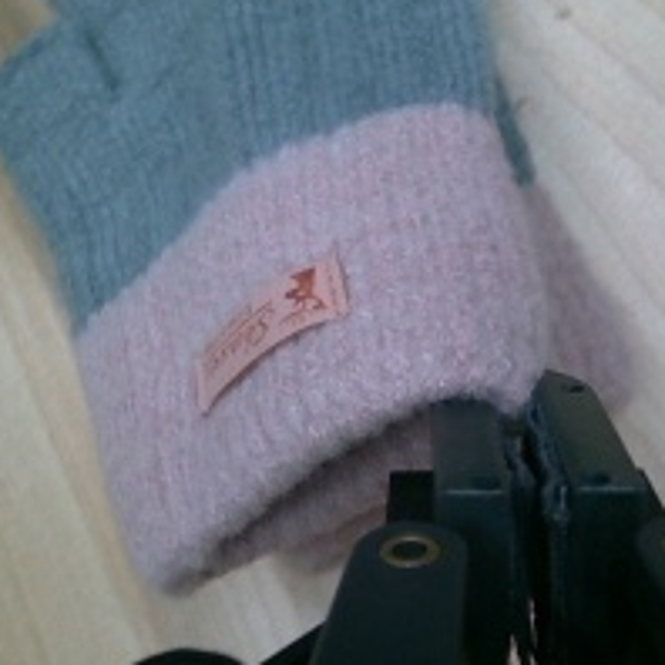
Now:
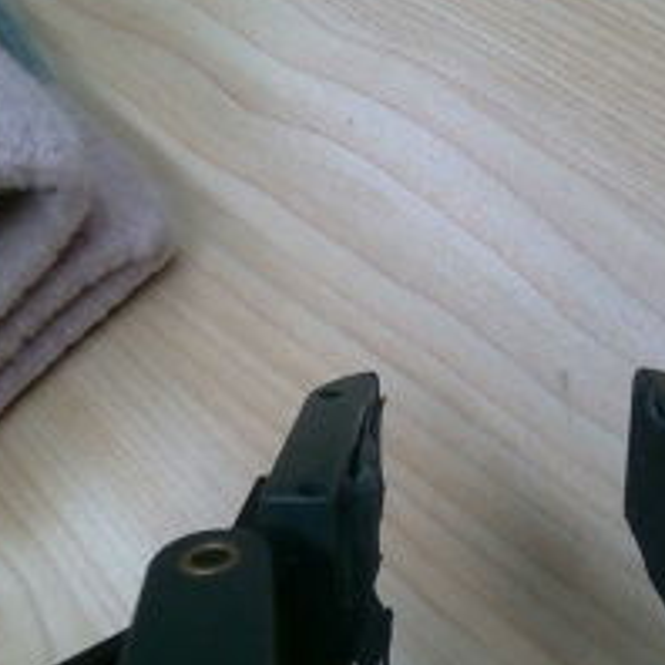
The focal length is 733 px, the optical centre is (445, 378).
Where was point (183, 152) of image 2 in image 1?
[634, 287]
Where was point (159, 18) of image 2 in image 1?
[636, 125]
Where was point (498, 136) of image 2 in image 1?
out of view
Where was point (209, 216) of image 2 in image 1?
[648, 368]
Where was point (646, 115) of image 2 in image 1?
out of view
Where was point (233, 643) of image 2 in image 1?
on the gripper
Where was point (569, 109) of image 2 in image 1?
out of view
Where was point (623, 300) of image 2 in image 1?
out of view
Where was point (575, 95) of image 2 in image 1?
out of view
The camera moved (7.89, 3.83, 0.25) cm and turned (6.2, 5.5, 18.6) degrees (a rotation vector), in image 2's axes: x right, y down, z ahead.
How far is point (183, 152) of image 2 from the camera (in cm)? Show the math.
Same point in image 1: (634, 287)
Lens distortion: small
With the camera's turn undone = (634, 287) rotated by (-6.2, -5.5, -18.6) degrees = (535, 324)
Shift in x = 535 - 183 = 352 px
Pixels from centre = 535 - 445 = 90 px
Depth = (focal length * move right - pixels from centre * move ahead) / shift = (733 * 7.89 - 90 * 0.25) / 352 = (5783.37 - 22.5) / 352 = 5760.87 / 352 = 16.4 cm
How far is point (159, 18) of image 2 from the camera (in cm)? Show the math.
Same point in image 1: (636, 125)
Lens distortion: small
With the camera's turn undone = (636, 125) rotated by (-6.2, -5.5, -18.6) degrees = (485, 179)
Shift in x = 485 - 159 = 326 px
Pixels from centre = 485 - 445 = 40 px
Depth = (focal length * move right - pixels from centre * move ahead) / shift = (733 * 7.89 - 40 * 0.25) / 326 = (5783.37 - 10) / 326 = 5773.37 / 326 = 17.7 cm
